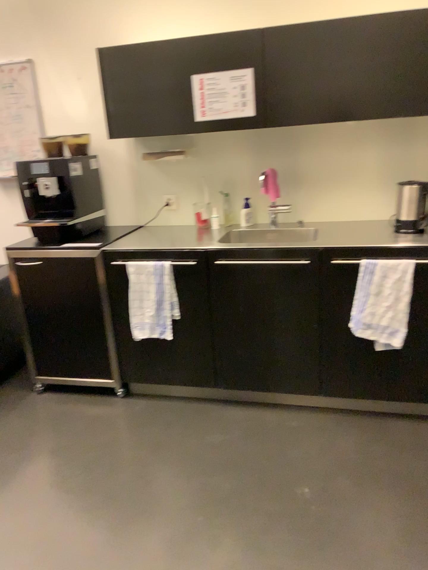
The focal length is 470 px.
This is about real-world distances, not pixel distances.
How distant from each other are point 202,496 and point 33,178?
1.89 metres

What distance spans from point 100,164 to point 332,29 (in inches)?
60.6

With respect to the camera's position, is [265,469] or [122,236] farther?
[122,236]

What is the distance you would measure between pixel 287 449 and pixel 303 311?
2.14 feet

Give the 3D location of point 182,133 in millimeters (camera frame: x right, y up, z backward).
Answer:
(-163, 786, -2557)

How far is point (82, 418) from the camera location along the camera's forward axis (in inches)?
101

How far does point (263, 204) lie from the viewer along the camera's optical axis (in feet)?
9.18

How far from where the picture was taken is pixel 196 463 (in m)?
2.15

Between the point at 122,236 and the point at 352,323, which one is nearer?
the point at 352,323

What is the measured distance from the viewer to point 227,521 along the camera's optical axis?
5.94ft

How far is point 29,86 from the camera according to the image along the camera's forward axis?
2.91 m

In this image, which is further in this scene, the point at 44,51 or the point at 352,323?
the point at 44,51

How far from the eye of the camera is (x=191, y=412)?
2.55 metres

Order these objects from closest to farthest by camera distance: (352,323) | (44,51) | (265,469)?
(265,469) < (352,323) < (44,51)

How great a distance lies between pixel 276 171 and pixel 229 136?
13.4 inches

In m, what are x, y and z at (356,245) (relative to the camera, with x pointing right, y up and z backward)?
(0.81, 0.19, -2.67)

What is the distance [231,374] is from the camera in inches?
99.0

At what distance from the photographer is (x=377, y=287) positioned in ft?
7.07

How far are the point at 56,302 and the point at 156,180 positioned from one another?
0.95 meters

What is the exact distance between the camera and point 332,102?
223cm

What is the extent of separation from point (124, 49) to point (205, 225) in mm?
1038

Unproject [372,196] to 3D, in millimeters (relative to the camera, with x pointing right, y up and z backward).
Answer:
(891, 464, -2646)

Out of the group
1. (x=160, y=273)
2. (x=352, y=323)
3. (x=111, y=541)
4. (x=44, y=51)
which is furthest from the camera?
(x=44, y=51)
